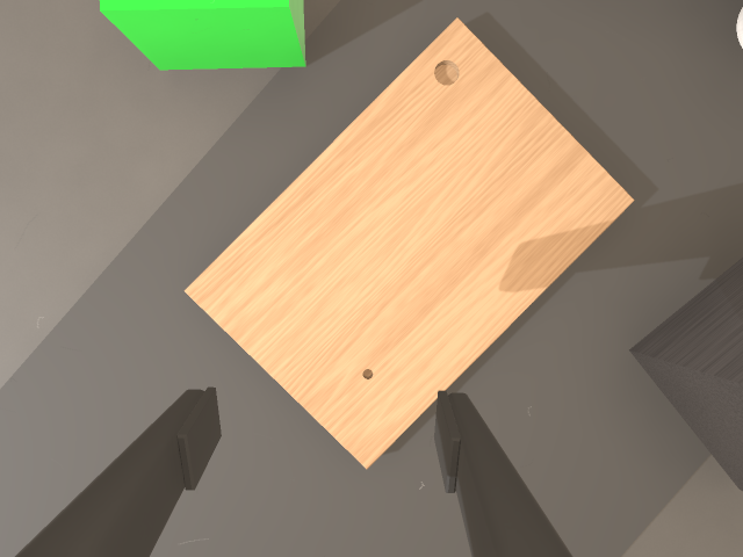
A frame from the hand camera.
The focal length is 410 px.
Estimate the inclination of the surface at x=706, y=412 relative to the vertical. Approximately 0°.
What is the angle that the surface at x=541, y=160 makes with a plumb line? Approximately 90°.
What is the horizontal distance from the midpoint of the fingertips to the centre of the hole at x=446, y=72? Approximately 0.132 meters.
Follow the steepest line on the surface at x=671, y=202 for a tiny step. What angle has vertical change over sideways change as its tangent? Approximately 0°.
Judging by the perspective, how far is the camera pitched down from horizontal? Approximately 88°.
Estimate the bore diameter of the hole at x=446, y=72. Approximately 0.011 meters.
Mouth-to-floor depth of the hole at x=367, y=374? Approximately 0.005 meters.
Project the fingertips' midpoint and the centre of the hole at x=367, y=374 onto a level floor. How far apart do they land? Approximately 0.013 meters.
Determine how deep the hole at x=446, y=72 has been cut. Approximately 0.004 meters.
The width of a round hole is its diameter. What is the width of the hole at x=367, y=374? Approximately 0.004 meters.
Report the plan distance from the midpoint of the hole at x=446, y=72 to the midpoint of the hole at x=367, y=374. Approximately 0.135 meters.
